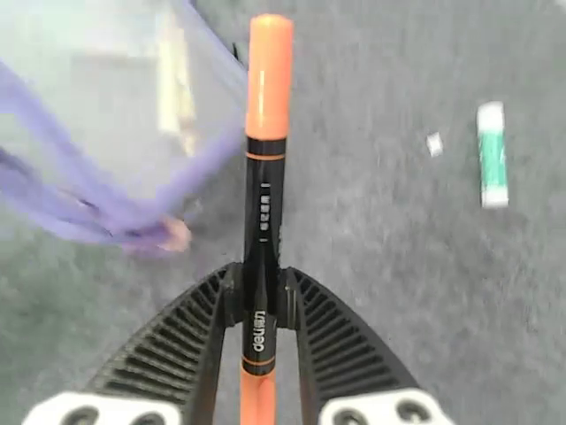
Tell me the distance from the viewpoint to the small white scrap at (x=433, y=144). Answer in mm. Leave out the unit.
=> 343
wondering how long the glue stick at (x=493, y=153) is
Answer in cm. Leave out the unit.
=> 9.3
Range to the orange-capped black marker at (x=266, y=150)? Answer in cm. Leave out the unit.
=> 11.7
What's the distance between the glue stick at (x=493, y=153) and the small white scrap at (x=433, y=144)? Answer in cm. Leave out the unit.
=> 4.6
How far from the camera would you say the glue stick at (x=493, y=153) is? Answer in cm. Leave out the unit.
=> 32.8
